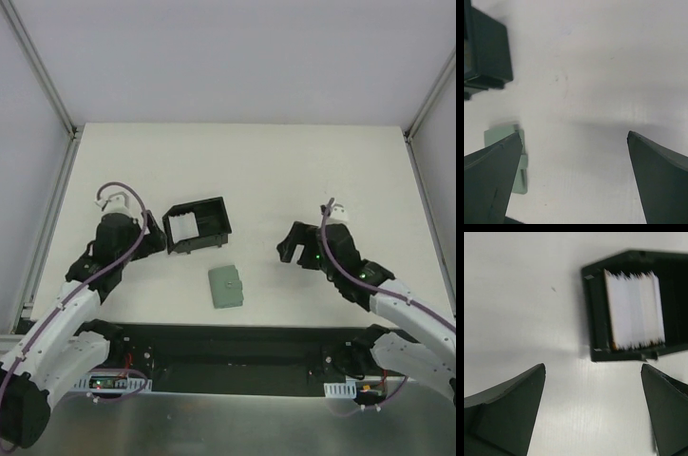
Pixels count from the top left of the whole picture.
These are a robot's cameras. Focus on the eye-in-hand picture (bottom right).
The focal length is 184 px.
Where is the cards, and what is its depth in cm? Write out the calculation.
Position in the image: (634, 311)
Endpoints: (631, 274), (640, 346)
Span in the image = sqrt((640 - 631)^2 + (346 - 274)^2) = 73 px
Actual span ≈ 8.3 cm
Depth = focal length * actual span / span in the image = 184 * 8.3 / 73 = 20.9 cm
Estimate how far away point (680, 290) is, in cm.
26.3
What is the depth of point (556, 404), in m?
0.245
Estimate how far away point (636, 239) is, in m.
0.278
